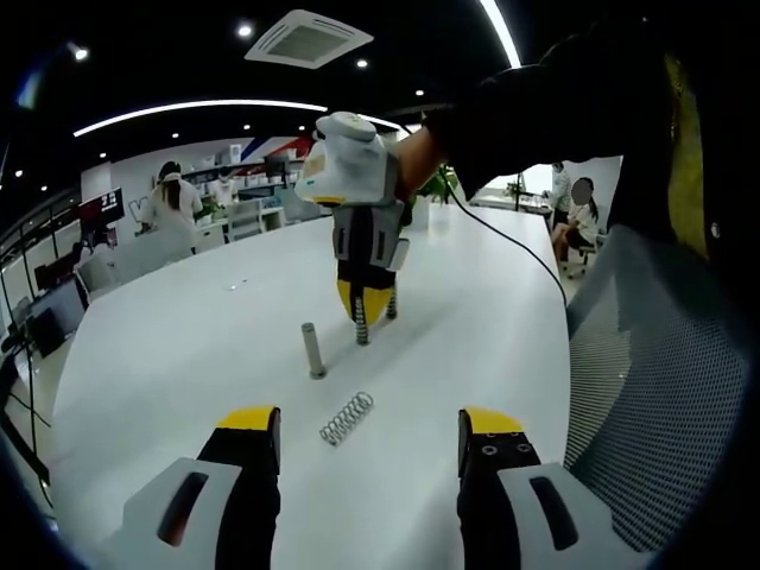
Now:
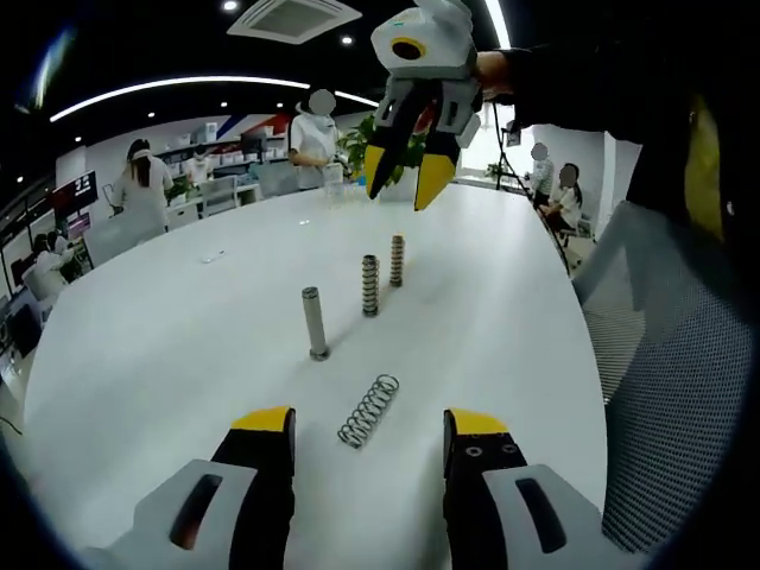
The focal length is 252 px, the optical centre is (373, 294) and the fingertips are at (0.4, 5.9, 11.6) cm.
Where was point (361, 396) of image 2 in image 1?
[342, 406]
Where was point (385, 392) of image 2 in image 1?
[361, 406]
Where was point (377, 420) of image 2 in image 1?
[351, 427]
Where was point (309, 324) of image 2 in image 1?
[308, 351]
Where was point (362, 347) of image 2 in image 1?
[352, 370]
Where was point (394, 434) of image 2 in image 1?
[370, 441]
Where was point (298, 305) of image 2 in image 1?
[300, 336]
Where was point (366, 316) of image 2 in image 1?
[359, 345]
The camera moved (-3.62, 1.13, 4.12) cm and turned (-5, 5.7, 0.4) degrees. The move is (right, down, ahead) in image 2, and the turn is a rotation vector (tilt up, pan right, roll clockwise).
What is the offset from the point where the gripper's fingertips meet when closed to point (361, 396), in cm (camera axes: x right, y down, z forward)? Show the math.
In image 1: (342, 406)
Lens distortion: small
Corrected for the turn = (342, 406) rotated by (5, -5.7, -0.4) degrees = (318, 382)
Shift in x = 318 - 361 = -43 px
Pixels from centre = 318 - 373 = -55 px
Depth = (focal length * move right - pixels from centre * move ahead) / shift = (252 * (-3.62) - (-55) * 4.12) / (-43) = (-912.24 - (-226.6)) / (-43) = -685.64 / (-43) = 15.9 cm
Right of the camera: about -0.8 cm
Down from the camera: about 6.8 cm
From the fingertips = (right, down, depth) - fingertips = (-0.8, 6.8, 15.9) - (0.4, 5.9, 11.6) = (-1.2, 0.9, 4.3) cm
Between the fingers? no
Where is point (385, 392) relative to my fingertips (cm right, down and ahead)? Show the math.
In image 1: (361, 406)
Lens distortion: small
Corrected for the turn = (361, 406) rotated by (5, -5.7, -0.4) degrees = (337, 382)
Shift in x = 337 - 385 = -48 px
Pixels from centre = 337 - 373 = -36 px
Depth = (focal length * move right - pixels from centre * move ahead) / shift = (252 * (-3.62) - (-36) * 4.12) / (-48) = (-912.24 - (-148.32)) / (-48) = -763.92 / (-48) = 15.9 cm
Right of the camera: about 0.8 cm
Down from the camera: about 6.5 cm
From the fingertips = (right, down, depth) - fingertips = (0.8, 6.5, 15.9) - (0.4, 5.9, 11.6) = (0.4, 0.6, 4.3) cm
Between the fingers? no
